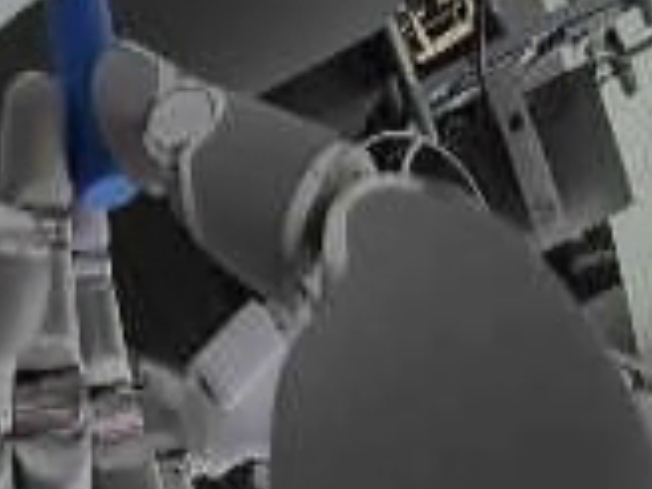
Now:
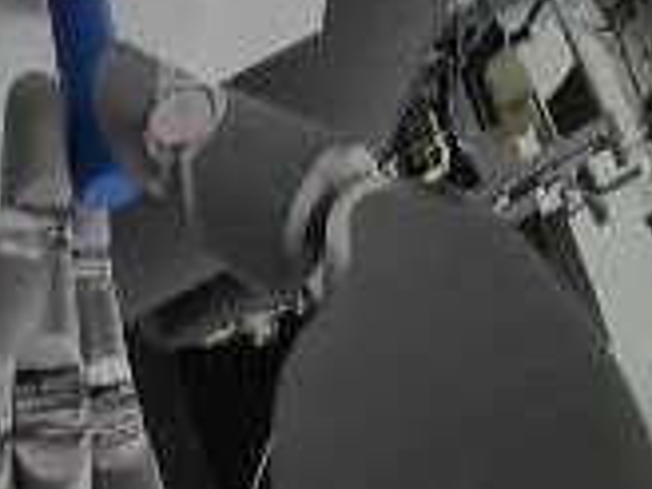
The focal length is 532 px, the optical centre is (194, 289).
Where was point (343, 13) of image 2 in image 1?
out of view
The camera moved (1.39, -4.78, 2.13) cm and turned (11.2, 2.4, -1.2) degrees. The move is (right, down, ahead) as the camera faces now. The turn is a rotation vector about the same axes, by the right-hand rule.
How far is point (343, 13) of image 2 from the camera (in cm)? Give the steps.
Same point in image 1: out of view, so can't triangulate
Estimated depth ≈ 23.0 cm
